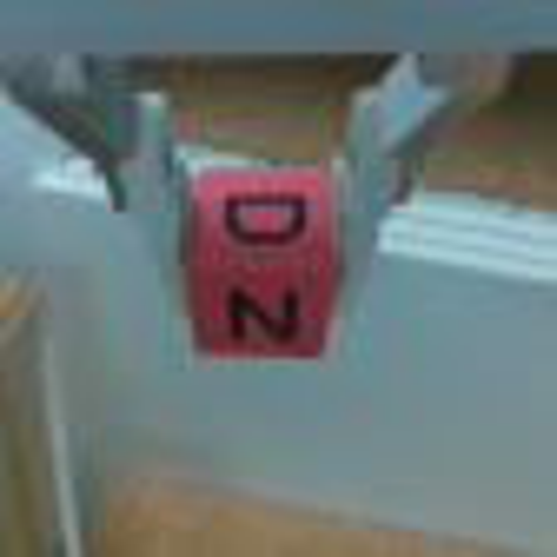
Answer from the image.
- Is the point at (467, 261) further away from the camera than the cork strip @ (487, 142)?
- nope
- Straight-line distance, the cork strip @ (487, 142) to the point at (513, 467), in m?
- approximately 0.20 m
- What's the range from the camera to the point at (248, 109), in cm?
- approximately 42 cm
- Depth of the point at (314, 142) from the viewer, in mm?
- approximately 400 mm
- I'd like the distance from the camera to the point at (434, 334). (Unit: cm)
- approximately 38 cm
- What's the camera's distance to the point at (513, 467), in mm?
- approximately 441 mm
